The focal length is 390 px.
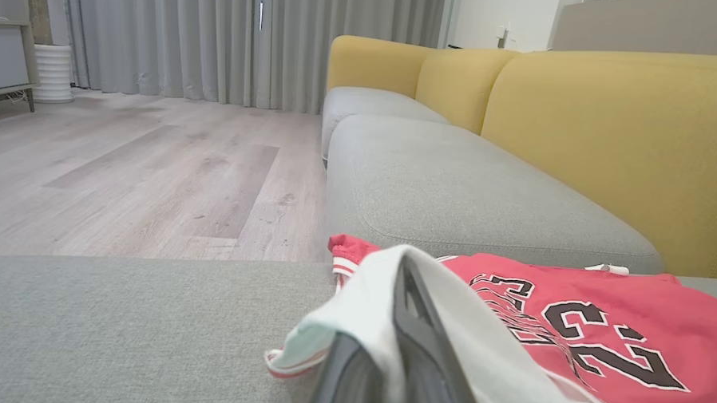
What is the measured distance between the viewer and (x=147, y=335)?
0.853 ft

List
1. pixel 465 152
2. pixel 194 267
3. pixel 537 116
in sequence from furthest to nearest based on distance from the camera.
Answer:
1. pixel 537 116
2. pixel 465 152
3. pixel 194 267

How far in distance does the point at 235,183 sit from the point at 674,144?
1.473 meters

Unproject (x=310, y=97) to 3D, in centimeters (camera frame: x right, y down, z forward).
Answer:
(-40.9, -90.6, 356.0)

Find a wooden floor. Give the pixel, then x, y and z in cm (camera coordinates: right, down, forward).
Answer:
(77, 171), at (-108.3, -11.2, 157.8)

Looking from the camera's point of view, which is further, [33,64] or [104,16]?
[104,16]

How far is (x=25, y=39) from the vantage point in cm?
230.6

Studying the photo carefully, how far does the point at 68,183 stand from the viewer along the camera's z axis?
4.840ft

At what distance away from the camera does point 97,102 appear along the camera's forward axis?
9.473 ft

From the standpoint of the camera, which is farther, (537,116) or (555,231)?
(537,116)

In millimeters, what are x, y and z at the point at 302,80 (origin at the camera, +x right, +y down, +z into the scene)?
(-477, -1034, 3508)

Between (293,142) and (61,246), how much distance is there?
59.64 inches

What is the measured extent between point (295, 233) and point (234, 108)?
7.714 feet

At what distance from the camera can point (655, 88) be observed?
0.760 m

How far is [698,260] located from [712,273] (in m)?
0.029

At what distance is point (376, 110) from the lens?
1.719 meters

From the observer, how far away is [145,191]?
4.844 ft

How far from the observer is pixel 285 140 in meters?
2.508
